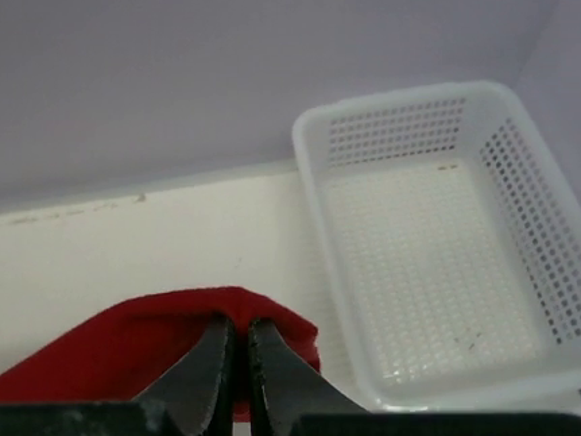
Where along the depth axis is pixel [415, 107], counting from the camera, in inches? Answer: 25.1 inches.
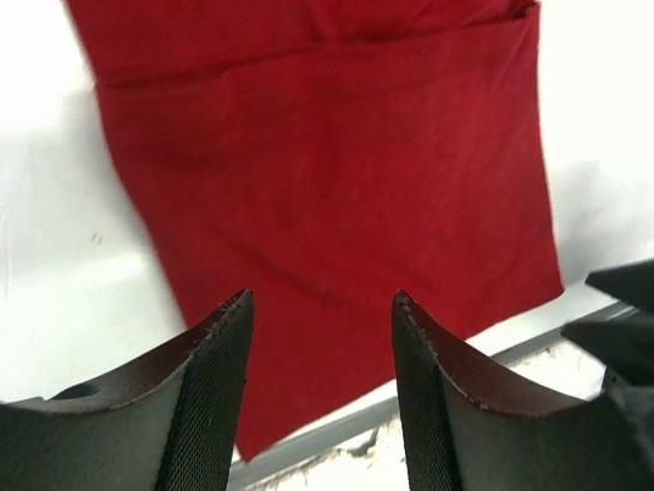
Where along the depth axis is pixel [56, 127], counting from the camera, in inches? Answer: 7.5 inches.
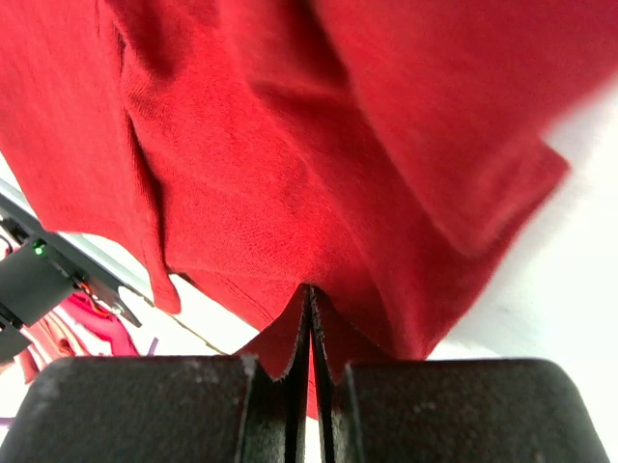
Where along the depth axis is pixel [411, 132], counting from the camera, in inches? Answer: 3.5 inches.
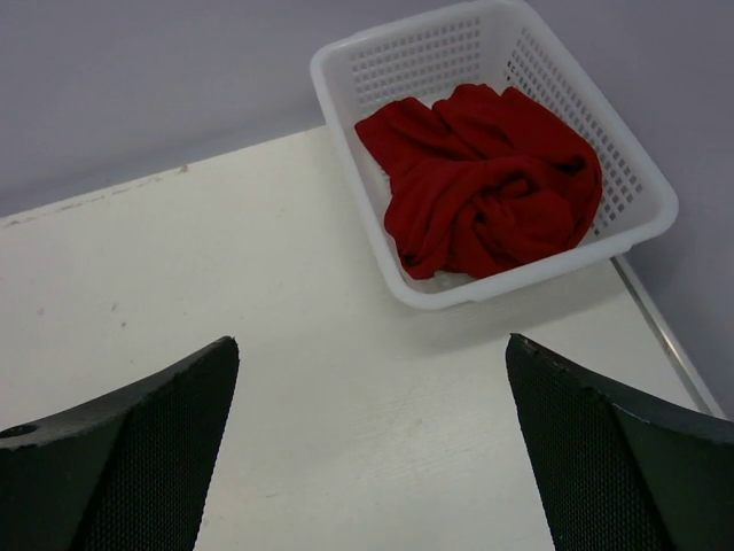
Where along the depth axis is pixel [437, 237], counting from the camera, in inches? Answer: 15.9 inches.
